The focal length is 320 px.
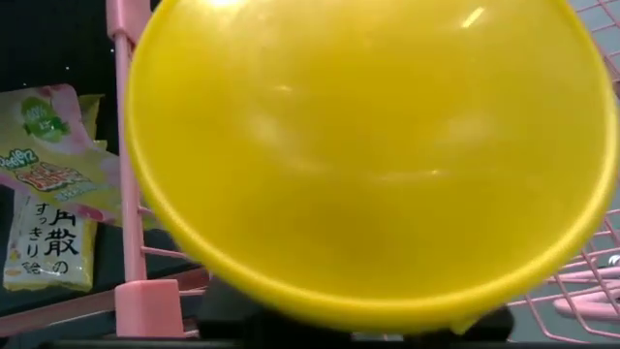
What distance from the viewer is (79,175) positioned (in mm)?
274

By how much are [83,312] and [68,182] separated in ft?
0.728

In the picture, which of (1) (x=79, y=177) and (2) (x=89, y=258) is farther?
(2) (x=89, y=258)

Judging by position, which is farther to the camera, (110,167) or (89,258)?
(89,258)

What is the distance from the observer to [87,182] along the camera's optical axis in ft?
0.938

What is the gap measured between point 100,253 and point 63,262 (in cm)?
4.0

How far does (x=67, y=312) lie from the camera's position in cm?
41.4

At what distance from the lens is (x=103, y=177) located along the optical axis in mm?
270

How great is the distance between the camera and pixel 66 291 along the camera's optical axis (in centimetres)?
40.0

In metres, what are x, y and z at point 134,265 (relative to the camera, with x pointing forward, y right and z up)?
(0.143, -0.077, -0.040)

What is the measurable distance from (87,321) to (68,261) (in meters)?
0.098

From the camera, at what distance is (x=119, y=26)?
0.189 m

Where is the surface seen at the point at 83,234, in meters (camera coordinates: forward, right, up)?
(0.394, -0.275, -0.072)

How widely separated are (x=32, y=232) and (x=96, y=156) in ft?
0.850

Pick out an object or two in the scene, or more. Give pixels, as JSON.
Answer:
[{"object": "lid", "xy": [373, 154]}]

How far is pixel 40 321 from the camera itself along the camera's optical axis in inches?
16.62

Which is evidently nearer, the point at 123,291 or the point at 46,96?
the point at 123,291

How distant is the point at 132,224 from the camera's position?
15.0 cm
